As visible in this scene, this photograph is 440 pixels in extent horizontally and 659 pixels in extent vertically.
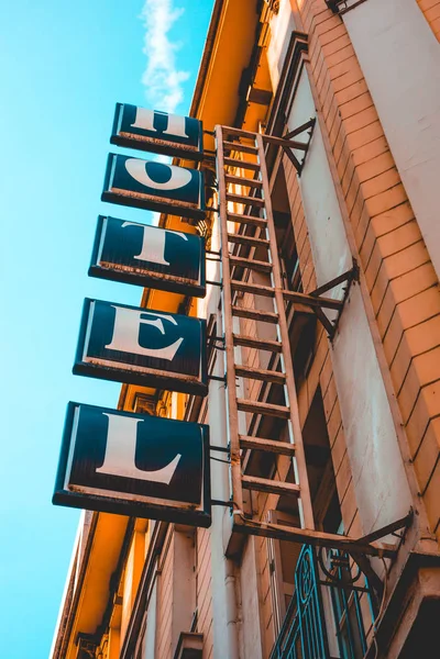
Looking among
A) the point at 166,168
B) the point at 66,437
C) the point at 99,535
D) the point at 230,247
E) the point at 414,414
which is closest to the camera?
the point at 414,414

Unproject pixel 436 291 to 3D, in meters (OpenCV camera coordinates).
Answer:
(1.76, -0.31, 6.88)

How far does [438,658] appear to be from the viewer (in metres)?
5.14

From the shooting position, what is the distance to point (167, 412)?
20.3 meters

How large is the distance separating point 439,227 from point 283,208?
6.15 metres

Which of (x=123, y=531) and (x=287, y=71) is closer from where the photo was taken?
(x=287, y=71)

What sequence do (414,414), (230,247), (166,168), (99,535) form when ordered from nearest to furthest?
1. (414,414)
2. (166,168)
3. (230,247)
4. (99,535)

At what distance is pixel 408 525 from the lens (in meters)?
5.89

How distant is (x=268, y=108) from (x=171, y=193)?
5.55 metres

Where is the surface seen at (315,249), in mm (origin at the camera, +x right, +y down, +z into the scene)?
(1084, -909, 9648)

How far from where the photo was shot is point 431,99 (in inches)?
324

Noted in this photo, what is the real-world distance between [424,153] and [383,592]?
406 centimetres

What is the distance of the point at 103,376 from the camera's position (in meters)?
8.34

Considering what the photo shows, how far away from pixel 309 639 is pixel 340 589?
453 mm

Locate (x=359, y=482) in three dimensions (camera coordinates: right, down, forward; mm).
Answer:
(1177, 1298, 7160)

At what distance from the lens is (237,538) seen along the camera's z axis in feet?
34.6

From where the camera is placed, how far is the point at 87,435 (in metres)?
7.71

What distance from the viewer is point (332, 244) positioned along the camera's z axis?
9023 mm

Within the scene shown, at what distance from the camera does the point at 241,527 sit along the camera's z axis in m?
6.18

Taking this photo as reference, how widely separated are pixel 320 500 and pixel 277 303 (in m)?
2.21

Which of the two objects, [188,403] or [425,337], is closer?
[425,337]

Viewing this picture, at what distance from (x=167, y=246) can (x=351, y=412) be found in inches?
140
